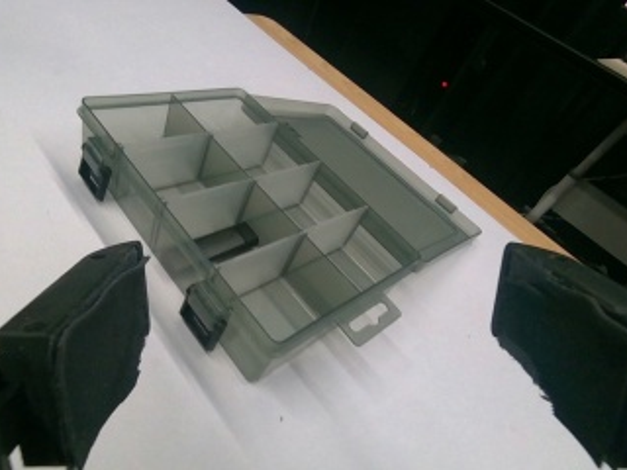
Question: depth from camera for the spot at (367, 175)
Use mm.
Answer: approx. 402 mm

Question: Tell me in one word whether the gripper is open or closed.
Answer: Open

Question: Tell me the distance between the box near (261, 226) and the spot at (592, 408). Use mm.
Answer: approx. 213 mm

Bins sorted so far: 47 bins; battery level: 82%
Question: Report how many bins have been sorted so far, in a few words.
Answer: 47 bins sorted

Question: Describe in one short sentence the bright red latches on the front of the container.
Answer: The latches on the container are black, not red.

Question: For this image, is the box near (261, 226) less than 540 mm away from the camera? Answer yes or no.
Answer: yes

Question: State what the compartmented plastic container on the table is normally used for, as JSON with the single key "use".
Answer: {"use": "storing and sorting small items"}

